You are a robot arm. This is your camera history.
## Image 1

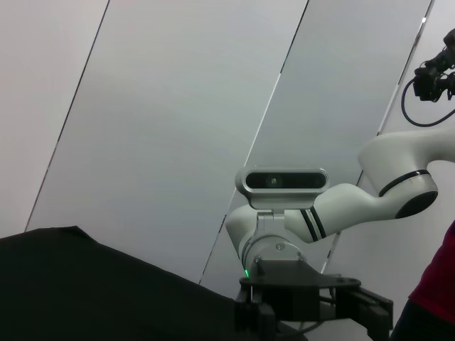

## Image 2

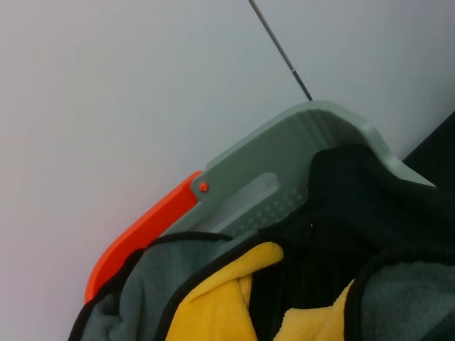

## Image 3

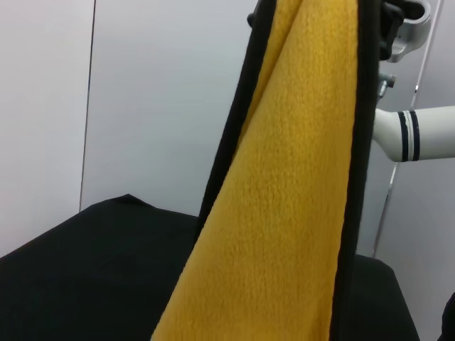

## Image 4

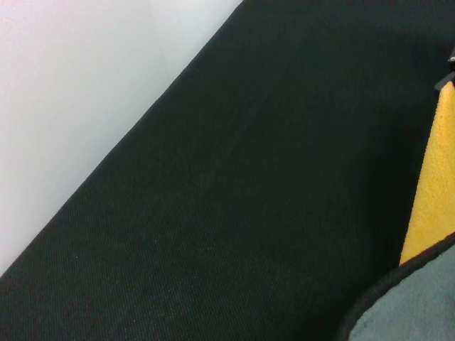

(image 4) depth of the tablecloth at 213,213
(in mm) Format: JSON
{"estimate_mm": 335}
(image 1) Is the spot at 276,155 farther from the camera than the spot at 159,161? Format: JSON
{"estimate": true}
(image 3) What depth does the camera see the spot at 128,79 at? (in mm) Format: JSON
{"estimate_mm": 770}
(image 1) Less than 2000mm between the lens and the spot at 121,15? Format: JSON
{"estimate": true}
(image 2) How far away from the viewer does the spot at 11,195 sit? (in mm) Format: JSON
{"estimate_mm": 283}
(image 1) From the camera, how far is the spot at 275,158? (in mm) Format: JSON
{"estimate_mm": 1048}
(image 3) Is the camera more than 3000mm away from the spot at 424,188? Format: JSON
{"estimate": false}
